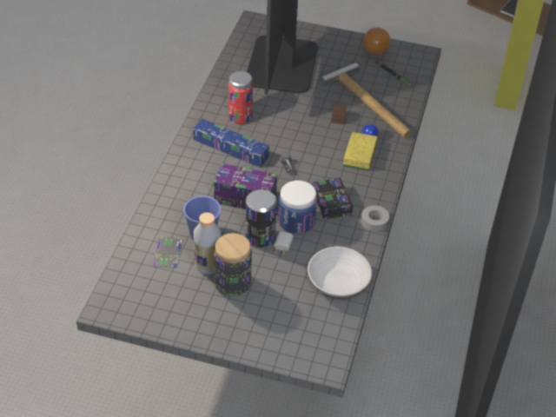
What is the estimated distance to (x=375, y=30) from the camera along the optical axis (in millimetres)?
2710

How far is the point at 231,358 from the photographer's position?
6.684 ft

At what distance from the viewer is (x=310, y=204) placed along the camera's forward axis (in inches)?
87.58

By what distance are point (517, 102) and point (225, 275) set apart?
1933 millimetres

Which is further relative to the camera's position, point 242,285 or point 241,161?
point 241,161

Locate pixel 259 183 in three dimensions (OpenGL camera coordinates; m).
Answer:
(-0.042, 0.056, -2.289)

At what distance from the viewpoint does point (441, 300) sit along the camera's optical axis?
3082mm

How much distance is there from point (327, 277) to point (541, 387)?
1000 millimetres

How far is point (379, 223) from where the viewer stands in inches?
89.89

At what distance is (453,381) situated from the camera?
2.876 meters

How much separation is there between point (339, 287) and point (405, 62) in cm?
81.4

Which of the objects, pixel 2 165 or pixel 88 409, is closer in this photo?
pixel 88 409

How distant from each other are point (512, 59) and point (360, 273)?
5.430ft

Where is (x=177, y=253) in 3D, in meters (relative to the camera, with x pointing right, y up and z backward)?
(-0.219, -0.098, -2.227)

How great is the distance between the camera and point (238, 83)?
2442 millimetres

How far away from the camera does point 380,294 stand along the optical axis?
121.71 inches

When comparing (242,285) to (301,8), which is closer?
(242,285)
